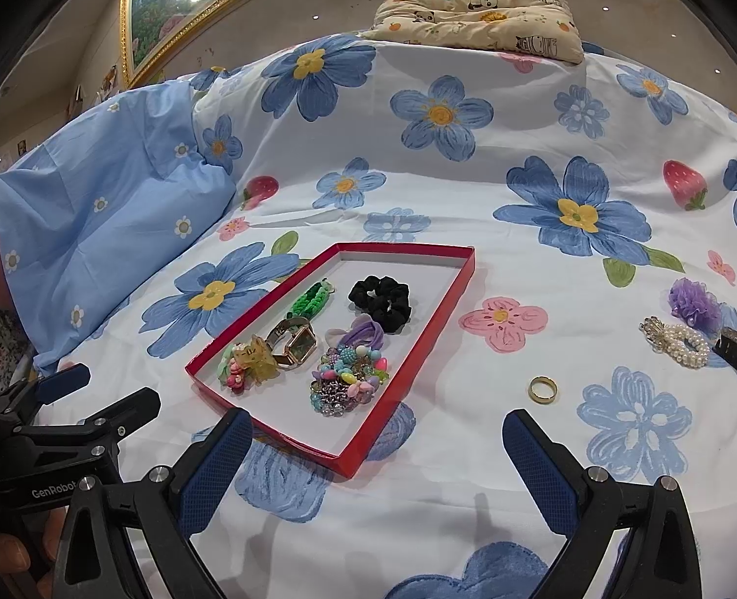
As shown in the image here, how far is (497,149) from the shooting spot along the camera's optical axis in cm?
44.6

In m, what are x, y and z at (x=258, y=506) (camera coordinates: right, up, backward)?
(-0.070, -0.126, -0.146)

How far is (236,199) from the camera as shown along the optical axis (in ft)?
2.259

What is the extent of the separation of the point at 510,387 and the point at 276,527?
0.187 m

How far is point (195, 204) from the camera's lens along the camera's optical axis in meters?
0.597

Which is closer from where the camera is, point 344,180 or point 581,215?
point 581,215

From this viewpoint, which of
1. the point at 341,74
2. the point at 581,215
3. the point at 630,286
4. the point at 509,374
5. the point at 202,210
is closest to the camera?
the point at 509,374

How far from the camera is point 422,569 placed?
0.329 ft

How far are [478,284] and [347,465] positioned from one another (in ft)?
0.786

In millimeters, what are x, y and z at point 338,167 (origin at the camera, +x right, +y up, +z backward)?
(-61, 271, -575)

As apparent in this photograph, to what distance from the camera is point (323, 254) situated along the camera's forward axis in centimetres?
42.8

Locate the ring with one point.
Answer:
[543, 389]

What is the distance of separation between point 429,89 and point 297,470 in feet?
1.914

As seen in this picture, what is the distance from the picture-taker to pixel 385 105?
1.556 ft

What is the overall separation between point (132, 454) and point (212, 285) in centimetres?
33.2

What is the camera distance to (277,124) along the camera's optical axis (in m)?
0.564

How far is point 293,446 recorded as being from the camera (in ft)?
0.544

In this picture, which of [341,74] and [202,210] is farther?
[202,210]
